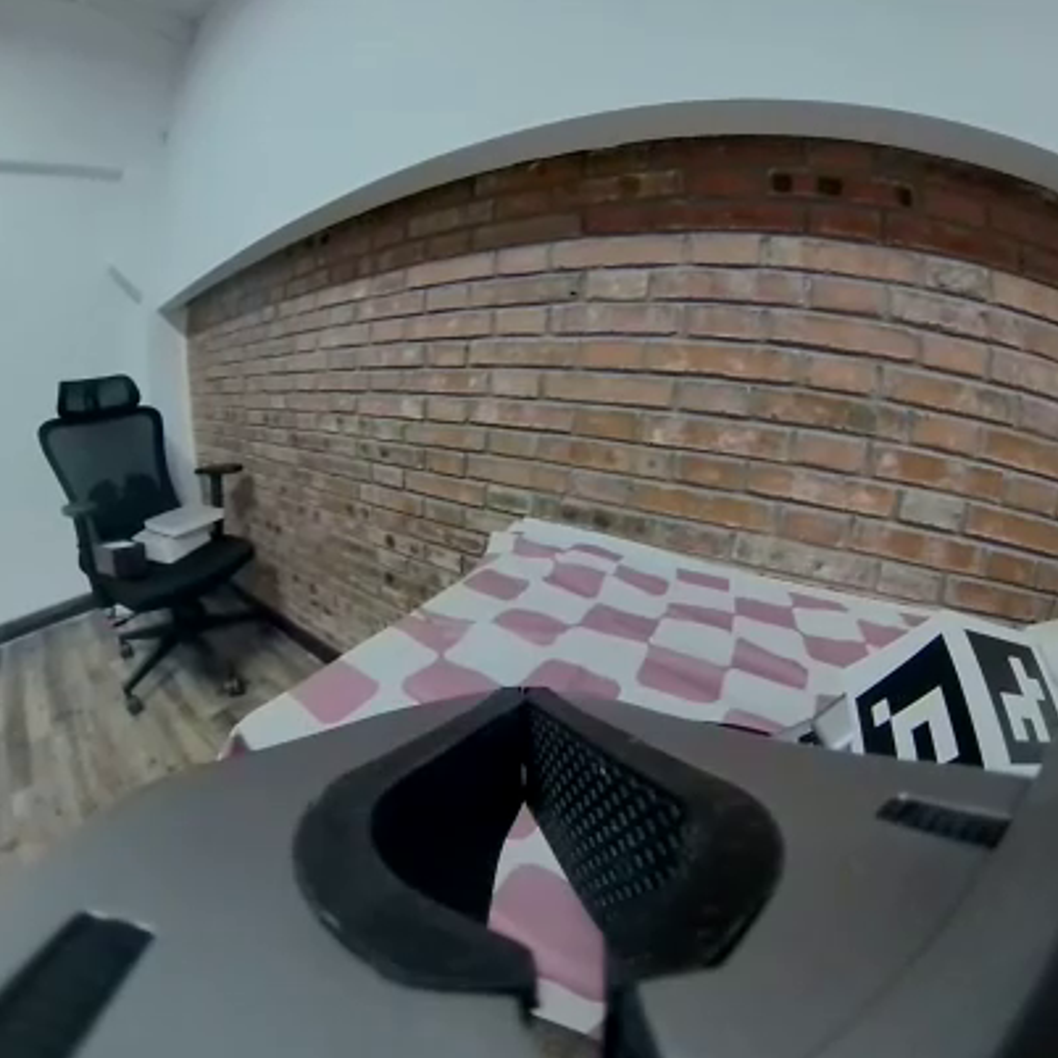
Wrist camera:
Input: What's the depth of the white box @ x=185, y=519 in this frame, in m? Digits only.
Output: 1.263
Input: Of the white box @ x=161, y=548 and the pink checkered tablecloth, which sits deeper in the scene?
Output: white box
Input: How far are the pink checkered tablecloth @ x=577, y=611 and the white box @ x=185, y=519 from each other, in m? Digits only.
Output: 1.557
